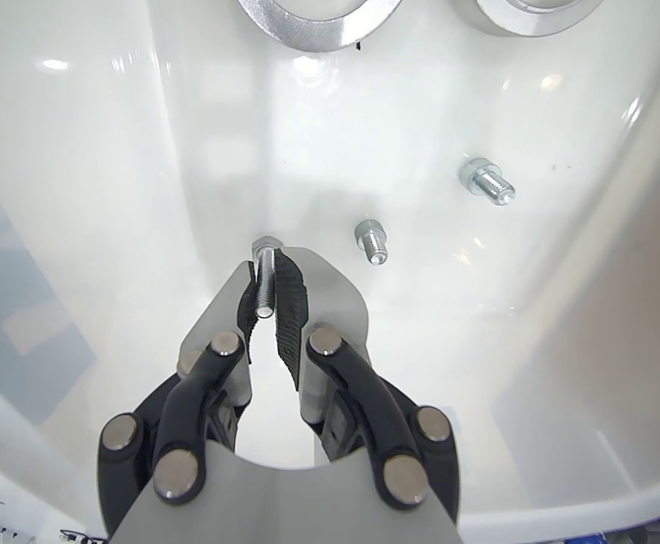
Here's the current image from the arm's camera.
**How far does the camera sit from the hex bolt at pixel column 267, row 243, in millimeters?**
134 mm

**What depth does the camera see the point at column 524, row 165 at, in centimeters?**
12.4 cm

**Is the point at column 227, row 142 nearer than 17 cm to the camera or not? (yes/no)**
yes

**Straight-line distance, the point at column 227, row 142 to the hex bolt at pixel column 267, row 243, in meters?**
0.045 m

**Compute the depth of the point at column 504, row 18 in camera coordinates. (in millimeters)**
81 mm

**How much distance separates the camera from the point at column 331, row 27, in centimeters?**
7.7 cm

